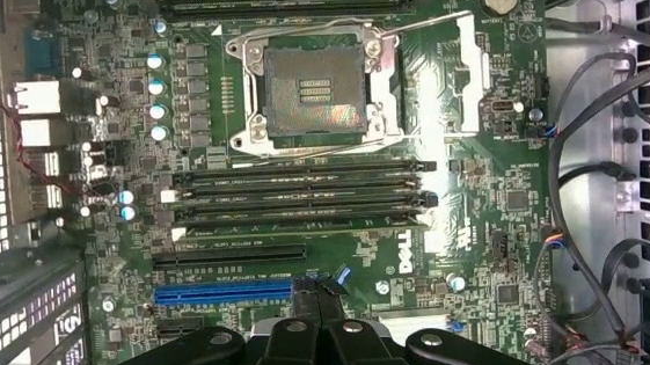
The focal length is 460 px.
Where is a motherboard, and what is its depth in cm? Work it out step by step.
Position in the image: (267, 114)
Edge pixels: (35, 157), (546, 147)
Span in pixels = √((546 − 35)² + (157 − 147)²) = 511 px
Real span ≈ 29.8 cm
Depth = focal length × real span / span in pixels = 460 × 29.8 / 511 = 26.8 cm
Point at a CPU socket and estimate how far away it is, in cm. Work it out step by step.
Position in the image: (305, 94)
Edge pixels: (243, 92), (389, 85)
Span in pixels = √((389 − 243)² + (92 − 85)²) = 146 px
Real span ≈ 8.5 cm
Depth = focal length × real span / span in pixels = 460 × 8.5 / 146 = 26.8 cm
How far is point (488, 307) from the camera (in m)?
0.28
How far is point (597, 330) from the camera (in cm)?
28.2
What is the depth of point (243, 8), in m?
0.27
